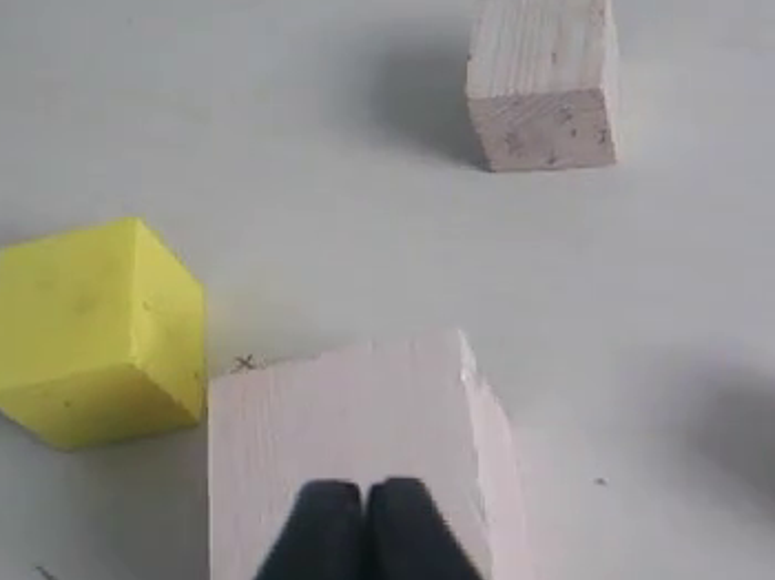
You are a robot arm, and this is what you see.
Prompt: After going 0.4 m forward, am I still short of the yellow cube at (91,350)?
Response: Nope

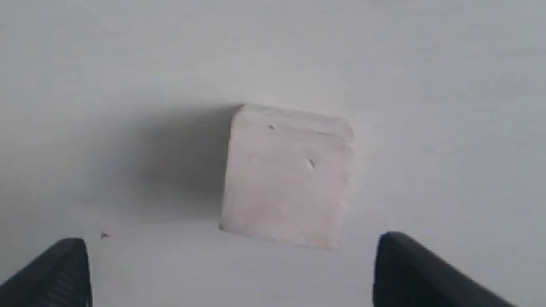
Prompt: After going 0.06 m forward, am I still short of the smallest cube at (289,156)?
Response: Nope

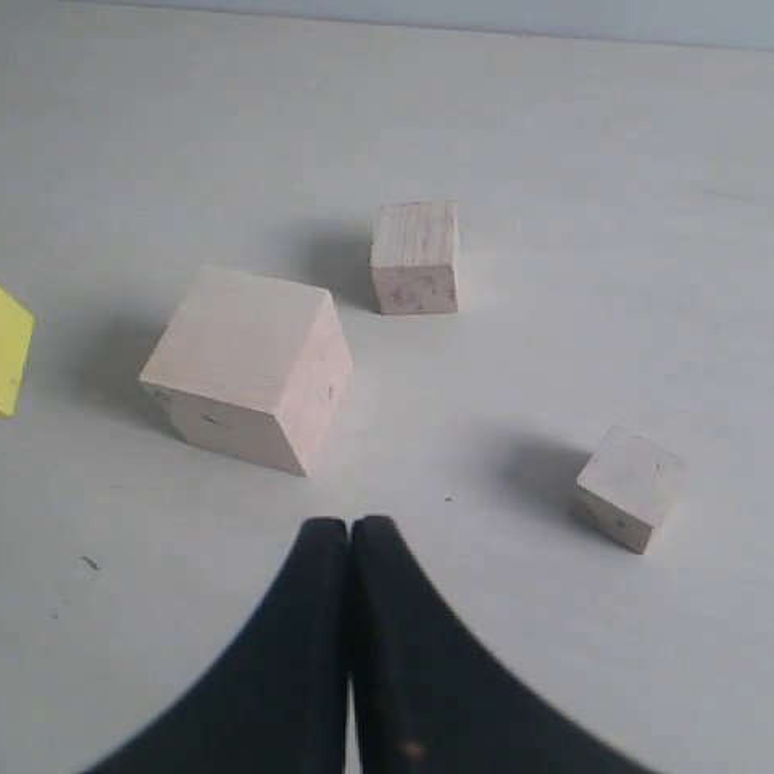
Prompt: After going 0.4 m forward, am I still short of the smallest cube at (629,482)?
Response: Nope

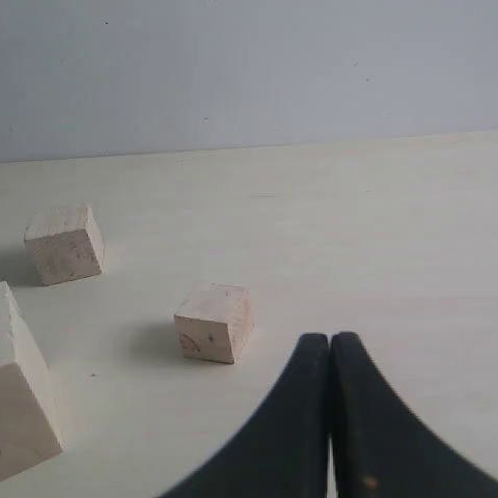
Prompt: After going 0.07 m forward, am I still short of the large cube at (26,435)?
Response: Yep

